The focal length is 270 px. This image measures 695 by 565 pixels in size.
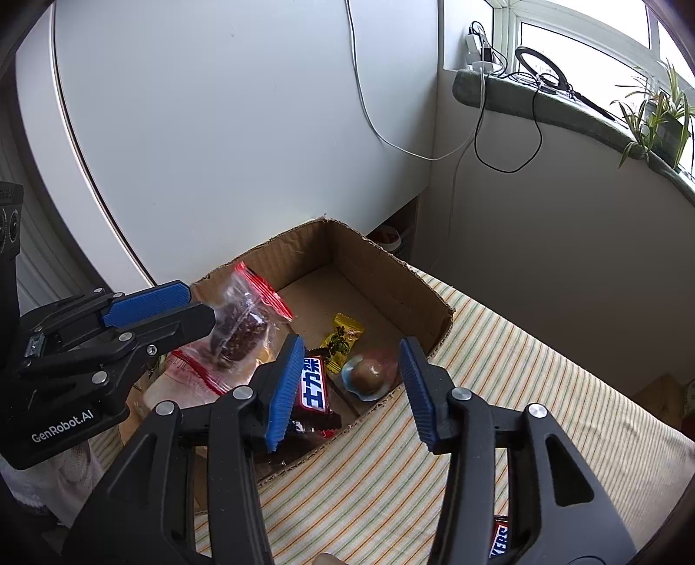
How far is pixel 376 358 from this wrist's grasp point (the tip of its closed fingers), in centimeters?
9.7

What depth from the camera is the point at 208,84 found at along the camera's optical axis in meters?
0.177

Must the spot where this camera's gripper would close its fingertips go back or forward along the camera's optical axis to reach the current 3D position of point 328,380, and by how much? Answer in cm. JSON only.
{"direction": "forward", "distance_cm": 7.6}

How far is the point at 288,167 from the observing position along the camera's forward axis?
1.009 ft

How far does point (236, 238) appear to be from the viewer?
0.299 metres

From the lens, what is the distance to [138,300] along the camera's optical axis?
11.6cm

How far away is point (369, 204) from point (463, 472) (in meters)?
0.474

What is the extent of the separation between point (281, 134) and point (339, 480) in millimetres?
342

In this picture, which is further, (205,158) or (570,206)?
(570,206)

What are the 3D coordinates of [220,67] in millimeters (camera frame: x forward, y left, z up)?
(174, 121, 196)

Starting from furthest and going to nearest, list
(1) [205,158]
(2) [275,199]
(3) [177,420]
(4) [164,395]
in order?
(2) [275,199] > (1) [205,158] > (4) [164,395] > (3) [177,420]

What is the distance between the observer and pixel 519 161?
428 mm

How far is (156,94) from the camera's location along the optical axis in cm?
14.4

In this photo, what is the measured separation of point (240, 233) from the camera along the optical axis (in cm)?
30.1

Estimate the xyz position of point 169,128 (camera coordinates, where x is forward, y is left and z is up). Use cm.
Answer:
(17.3, 16.1, 13.1)

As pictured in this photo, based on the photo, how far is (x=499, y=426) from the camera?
0.063 metres

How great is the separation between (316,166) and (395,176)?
0.219 meters

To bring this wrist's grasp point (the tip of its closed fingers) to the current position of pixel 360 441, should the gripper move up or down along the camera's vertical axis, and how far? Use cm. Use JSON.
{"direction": "down", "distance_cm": 8.9}

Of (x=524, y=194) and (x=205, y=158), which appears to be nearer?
(x=205, y=158)

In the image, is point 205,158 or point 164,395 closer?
point 164,395

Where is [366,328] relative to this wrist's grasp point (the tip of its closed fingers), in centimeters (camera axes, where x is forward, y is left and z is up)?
(10.9, -1.5, -1.2)

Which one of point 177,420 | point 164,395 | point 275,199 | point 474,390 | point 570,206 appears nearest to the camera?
point 177,420

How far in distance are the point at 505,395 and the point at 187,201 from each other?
348 millimetres

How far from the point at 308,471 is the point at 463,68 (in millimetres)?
770

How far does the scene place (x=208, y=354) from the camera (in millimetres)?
137

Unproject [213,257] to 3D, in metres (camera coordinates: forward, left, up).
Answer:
(0.284, 0.157, 0.020)

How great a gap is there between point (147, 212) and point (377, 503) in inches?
12.26
